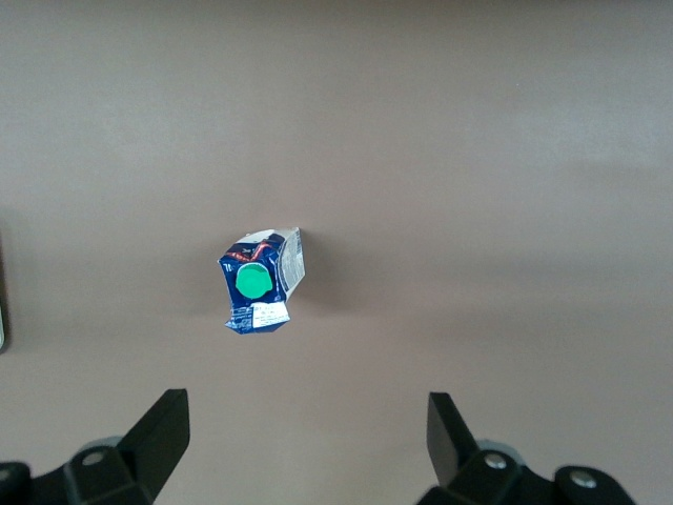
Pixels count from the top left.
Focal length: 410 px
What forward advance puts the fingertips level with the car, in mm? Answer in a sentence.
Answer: This photo doesn't show any car.
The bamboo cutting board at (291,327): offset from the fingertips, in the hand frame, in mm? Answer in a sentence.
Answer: I'd need a view that shows the bamboo cutting board, and this one doesn't.
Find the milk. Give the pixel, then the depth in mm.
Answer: (261,284), 382 mm
